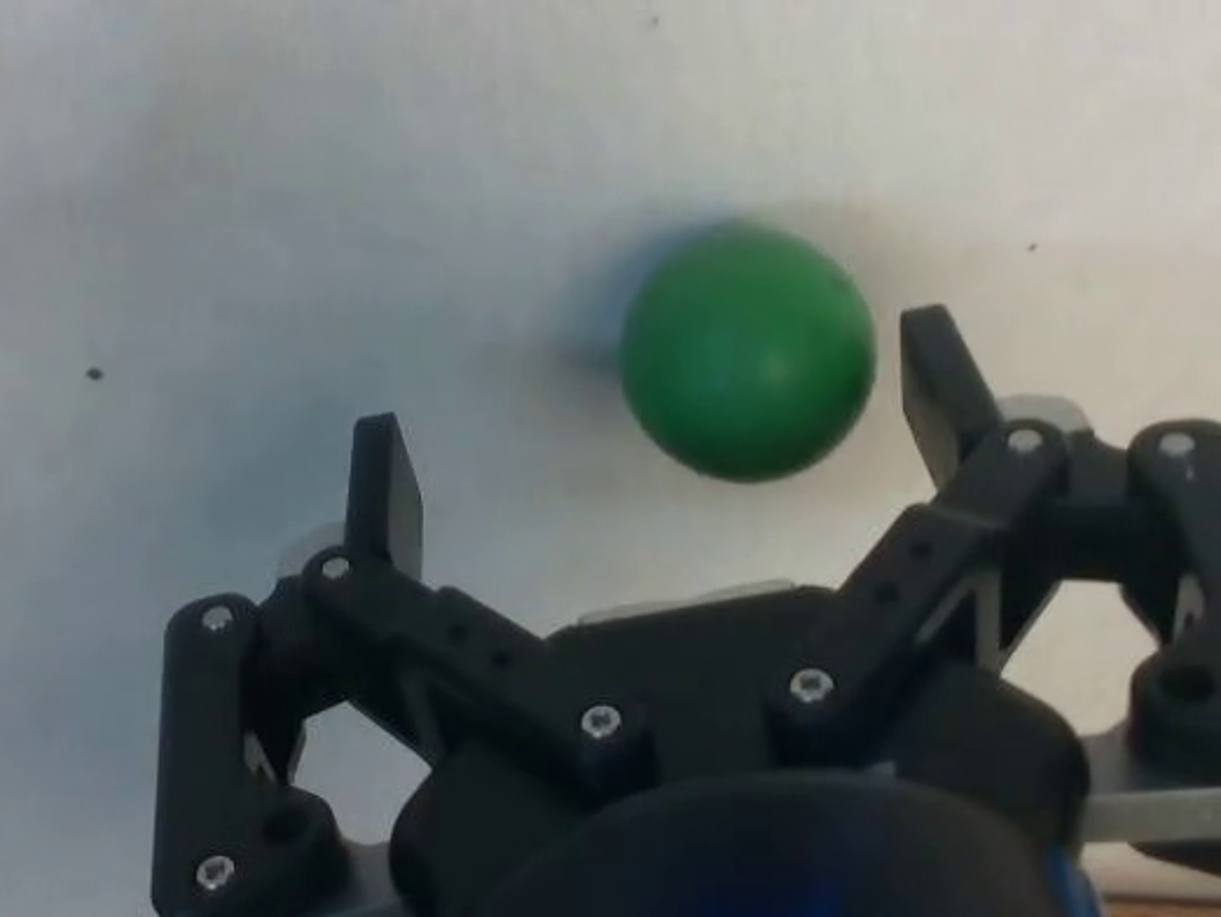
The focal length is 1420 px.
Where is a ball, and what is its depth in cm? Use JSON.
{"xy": [747, 354], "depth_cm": 22.6}
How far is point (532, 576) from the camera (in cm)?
31.2
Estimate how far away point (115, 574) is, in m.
0.315
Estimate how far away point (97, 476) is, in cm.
29.7
